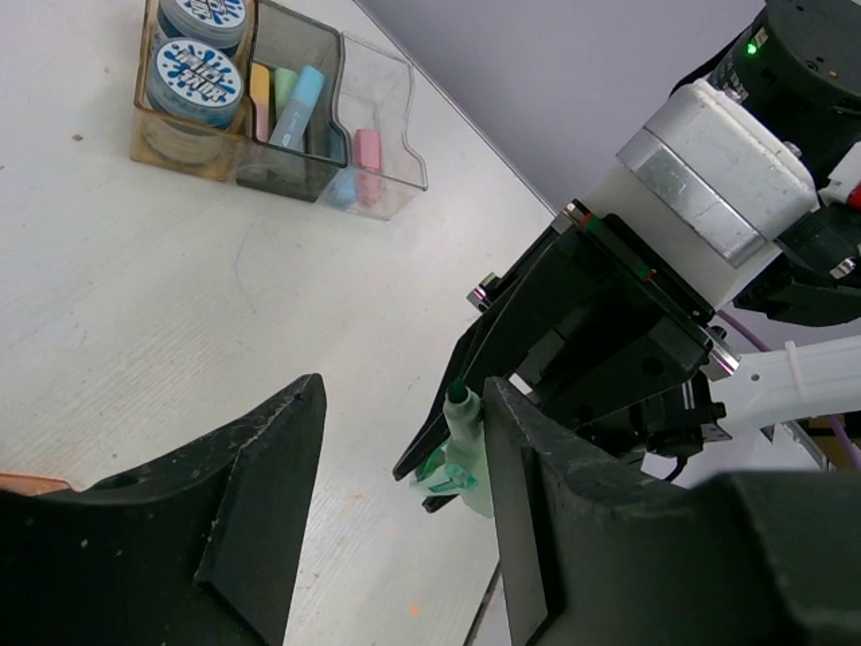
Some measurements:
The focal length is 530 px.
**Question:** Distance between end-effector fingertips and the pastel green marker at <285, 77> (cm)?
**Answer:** 44.5 cm.

